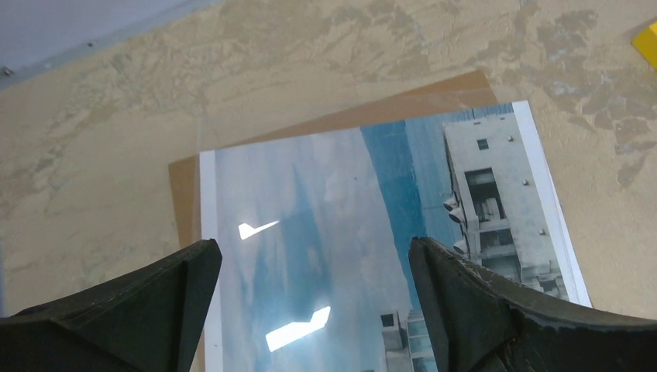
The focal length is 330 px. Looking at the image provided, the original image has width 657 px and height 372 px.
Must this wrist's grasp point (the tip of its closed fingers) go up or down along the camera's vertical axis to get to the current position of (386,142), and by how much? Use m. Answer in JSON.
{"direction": "up", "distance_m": 0.066}

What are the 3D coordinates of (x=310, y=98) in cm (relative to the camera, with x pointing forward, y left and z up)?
(31.5, 2.2, 8.6)

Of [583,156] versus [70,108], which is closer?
[583,156]

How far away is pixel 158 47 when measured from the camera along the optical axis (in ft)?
1.138

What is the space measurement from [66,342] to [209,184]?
24.4cm

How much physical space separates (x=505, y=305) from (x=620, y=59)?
340mm

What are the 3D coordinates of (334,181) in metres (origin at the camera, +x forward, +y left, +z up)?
(0.288, -0.001, 0.006)

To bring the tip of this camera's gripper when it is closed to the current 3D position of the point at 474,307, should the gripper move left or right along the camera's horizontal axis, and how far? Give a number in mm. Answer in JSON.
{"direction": "right", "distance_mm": 47}

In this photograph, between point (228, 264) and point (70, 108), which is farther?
point (70, 108)

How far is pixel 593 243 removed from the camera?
0.850 ft

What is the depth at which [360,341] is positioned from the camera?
25.4 cm

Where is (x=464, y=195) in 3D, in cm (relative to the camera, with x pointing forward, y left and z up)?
(27.5, -10.8, -0.5)

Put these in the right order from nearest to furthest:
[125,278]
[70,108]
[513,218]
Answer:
[125,278], [513,218], [70,108]

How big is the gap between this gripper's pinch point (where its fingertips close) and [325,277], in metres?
0.128

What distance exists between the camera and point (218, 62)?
0.335 m

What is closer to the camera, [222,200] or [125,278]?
[125,278]

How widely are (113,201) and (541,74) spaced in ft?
1.344

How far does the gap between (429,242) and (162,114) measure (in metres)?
0.295

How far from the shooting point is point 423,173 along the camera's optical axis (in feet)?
0.927

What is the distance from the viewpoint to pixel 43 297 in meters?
0.289

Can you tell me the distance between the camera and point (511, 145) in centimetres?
28.2

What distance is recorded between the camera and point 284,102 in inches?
12.43

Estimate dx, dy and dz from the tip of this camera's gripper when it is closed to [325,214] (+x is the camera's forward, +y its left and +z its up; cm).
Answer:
(13.3, -0.1, 0.4)

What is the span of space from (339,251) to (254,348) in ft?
0.329

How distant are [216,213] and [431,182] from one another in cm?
18.7

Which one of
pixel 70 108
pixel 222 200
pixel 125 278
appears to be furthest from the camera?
pixel 70 108

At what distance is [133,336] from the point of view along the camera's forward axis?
8.5 centimetres
